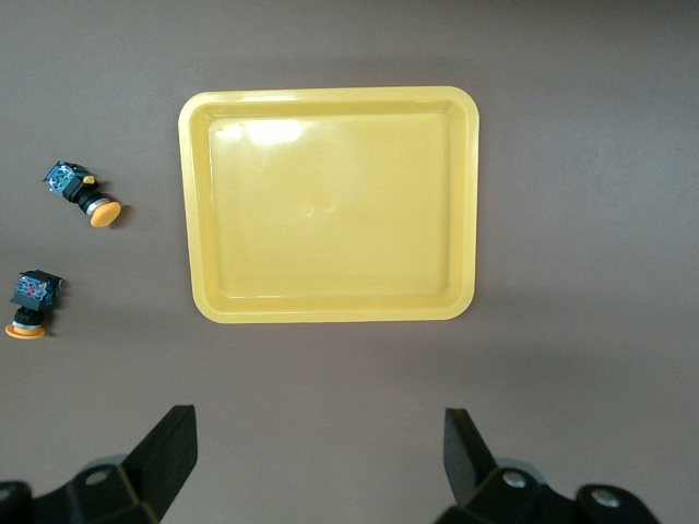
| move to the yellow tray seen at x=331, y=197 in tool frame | 1.1 cm left / 9.9 cm up / 35.7 cm forward |
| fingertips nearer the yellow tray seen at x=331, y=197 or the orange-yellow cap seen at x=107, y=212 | the yellow tray |
